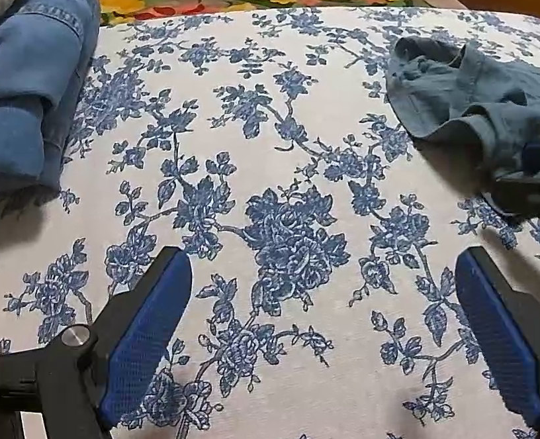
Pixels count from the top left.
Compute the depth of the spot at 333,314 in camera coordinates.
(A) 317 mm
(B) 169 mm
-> B
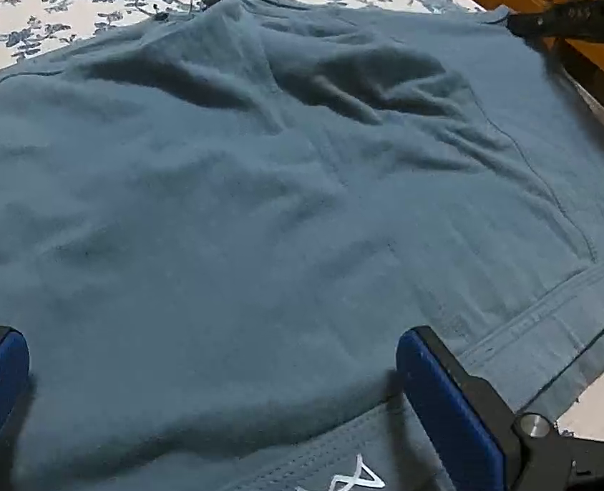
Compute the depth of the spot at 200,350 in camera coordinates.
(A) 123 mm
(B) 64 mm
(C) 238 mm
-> A
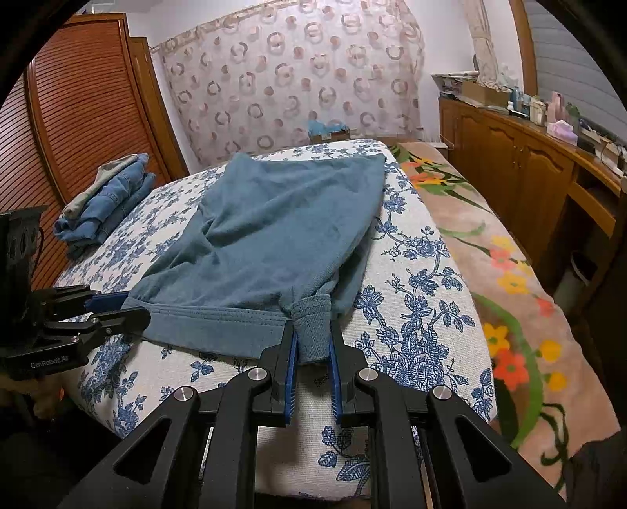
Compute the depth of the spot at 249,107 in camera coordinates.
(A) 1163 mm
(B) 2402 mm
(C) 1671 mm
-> C
